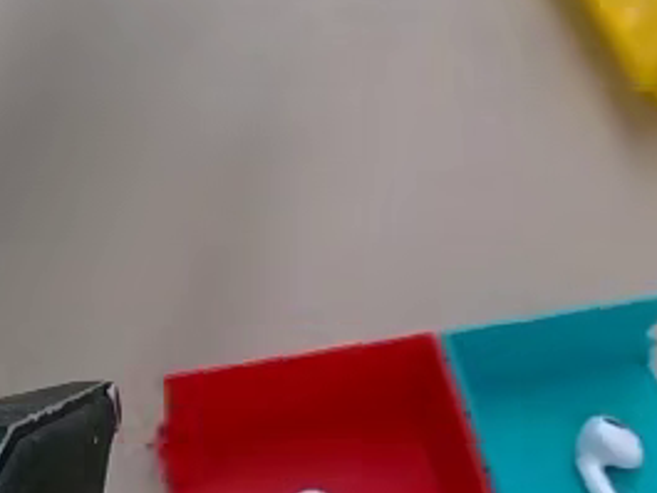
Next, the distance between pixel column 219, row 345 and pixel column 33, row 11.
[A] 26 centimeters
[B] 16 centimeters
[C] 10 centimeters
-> [B]
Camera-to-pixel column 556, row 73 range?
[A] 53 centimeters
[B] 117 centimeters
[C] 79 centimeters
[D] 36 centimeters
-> [D]
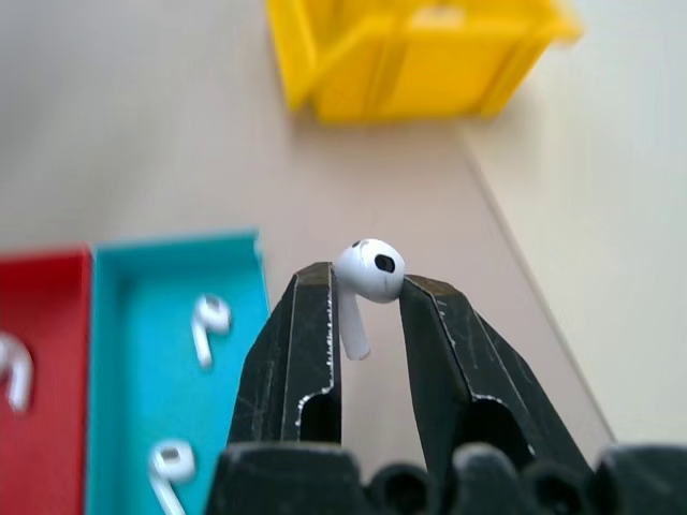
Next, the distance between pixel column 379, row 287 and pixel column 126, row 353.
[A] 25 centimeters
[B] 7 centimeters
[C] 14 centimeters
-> [C]
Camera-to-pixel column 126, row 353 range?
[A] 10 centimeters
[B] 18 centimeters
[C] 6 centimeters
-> [B]
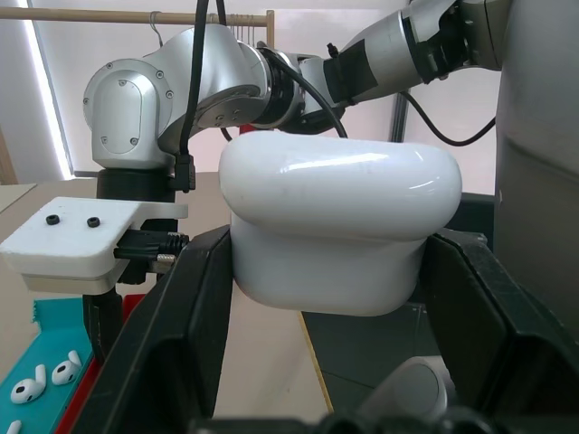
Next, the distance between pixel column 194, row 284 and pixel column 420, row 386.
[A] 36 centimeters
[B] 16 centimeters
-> [A]
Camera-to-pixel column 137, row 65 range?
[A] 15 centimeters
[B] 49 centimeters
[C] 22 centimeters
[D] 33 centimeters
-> [C]
